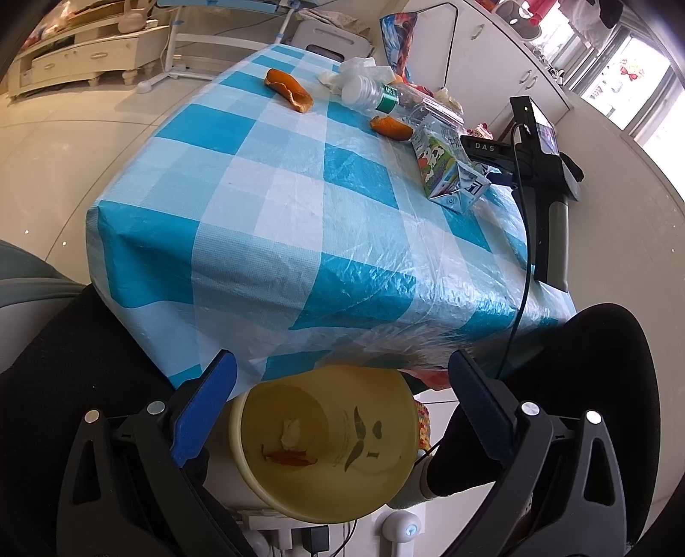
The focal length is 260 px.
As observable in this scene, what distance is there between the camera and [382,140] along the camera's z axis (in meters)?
0.22

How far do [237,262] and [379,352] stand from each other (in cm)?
13.9

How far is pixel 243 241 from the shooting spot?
0.338 feet

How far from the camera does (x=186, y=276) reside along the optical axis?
104 mm

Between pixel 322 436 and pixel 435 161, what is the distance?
0.48m

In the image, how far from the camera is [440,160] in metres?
0.19

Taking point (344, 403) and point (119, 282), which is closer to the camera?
point (119, 282)

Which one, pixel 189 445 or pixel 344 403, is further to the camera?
pixel 344 403

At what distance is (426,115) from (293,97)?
144mm

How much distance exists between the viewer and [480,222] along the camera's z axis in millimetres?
232

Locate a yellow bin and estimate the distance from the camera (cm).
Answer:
(398, 476), 25.4 cm

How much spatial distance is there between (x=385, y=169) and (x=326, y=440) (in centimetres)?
46.0

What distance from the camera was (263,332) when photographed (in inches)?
5.63

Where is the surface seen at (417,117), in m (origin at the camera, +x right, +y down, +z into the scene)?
(0.084, -0.174, 0.240)

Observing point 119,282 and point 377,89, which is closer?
point 119,282

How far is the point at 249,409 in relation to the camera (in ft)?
1.36

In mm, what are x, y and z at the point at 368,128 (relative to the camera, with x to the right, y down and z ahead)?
(28, -143, 223)

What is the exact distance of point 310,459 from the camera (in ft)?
1.31
